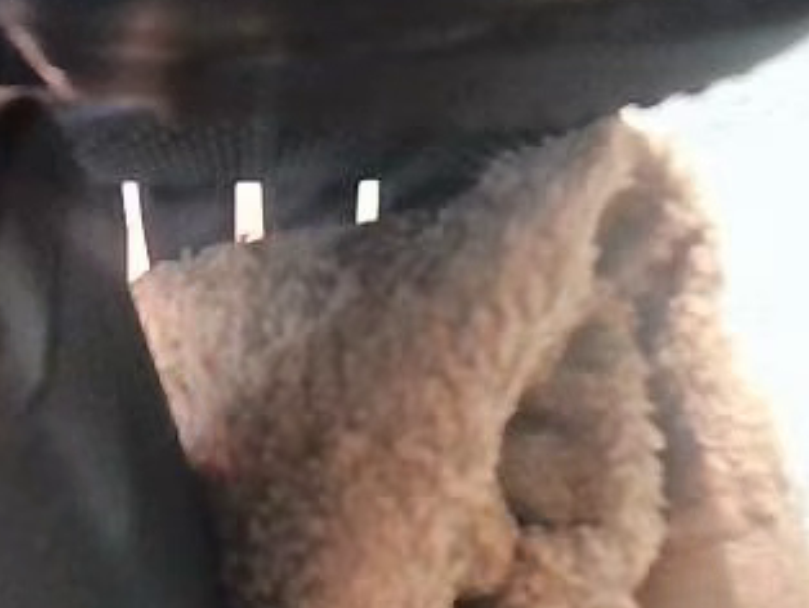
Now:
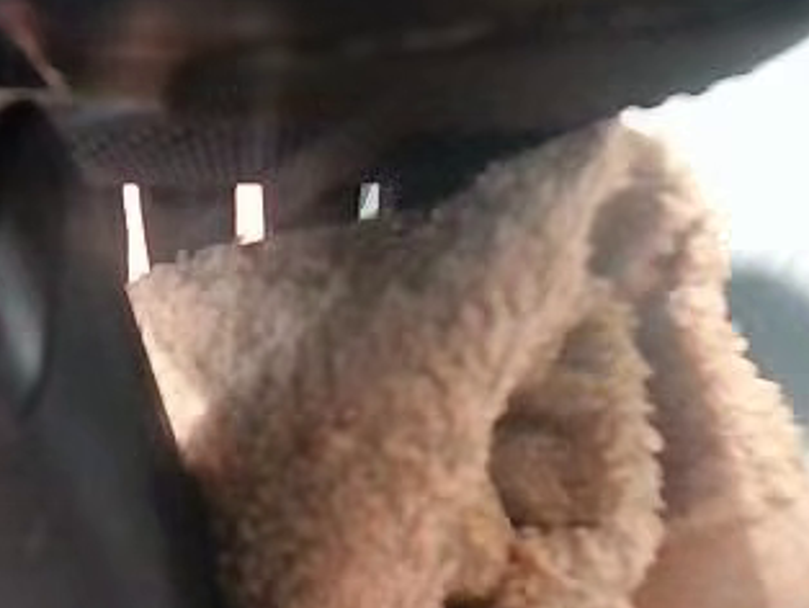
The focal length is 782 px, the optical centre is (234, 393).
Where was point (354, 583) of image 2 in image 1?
moved
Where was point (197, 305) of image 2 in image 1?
moved
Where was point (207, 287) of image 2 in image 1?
moved
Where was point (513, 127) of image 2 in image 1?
on the gripper
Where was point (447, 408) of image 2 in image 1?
moved
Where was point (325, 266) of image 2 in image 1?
moved
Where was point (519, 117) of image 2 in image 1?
on the gripper
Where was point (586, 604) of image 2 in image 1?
moved
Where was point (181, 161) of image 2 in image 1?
on the gripper
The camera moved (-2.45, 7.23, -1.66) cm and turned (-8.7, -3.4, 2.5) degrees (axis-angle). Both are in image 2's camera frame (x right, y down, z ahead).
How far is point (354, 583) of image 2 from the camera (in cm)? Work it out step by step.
Same point in image 1: it moved, so can't triangulate
Estimated depth ≈ 7.0 cm
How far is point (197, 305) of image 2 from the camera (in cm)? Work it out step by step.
Same point in image 1: it moved, so can't triangulate
Estimated depth ≈ 8.7 cm
